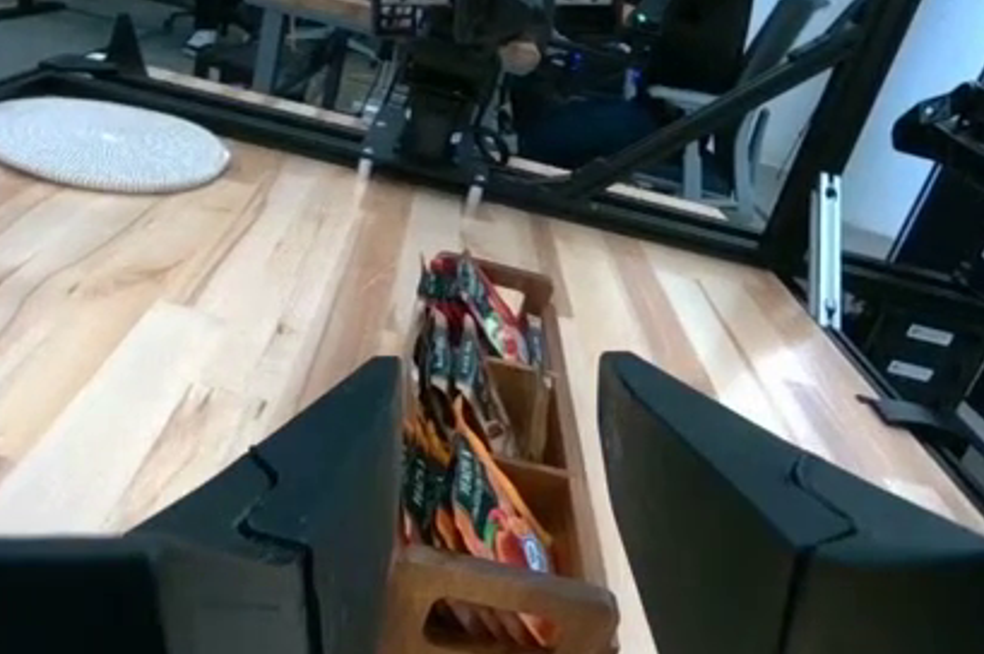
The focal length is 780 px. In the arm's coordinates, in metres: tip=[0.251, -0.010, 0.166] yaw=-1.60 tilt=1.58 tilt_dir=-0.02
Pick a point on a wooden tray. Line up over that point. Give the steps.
Wooden tray: at (487, 583)
Going straight down, the gripper lands: below the image
Gap right in the image ≈ 0.032 m
Gap up in the image ≈ 0.087 m
Image right, in the arm's axes = (cos(yaw), sin(yaw)) = (cos(-1.60), sin(-1.60)) = (-0.029, -1.000)
Image up, in the arm's axes = (-sin(yaw), cos(yaw)) = (1.000, -0.029)
Move = gap right × image right + gap up × image up = 0.032 × (-0.029, -1.000) + 0.087 × (1.000, -0.029) = (0.086, -0.035) m
Target = tip + move = (0.251, -0.010) + (0.086, -0.035) = (0.337, -0.045) m
Distance to move = √(0.086² + (-0.035)²) = 0.093 m
Lined up to begin with (within 0.02 m)? 0.093 ≥ 0.02, so no
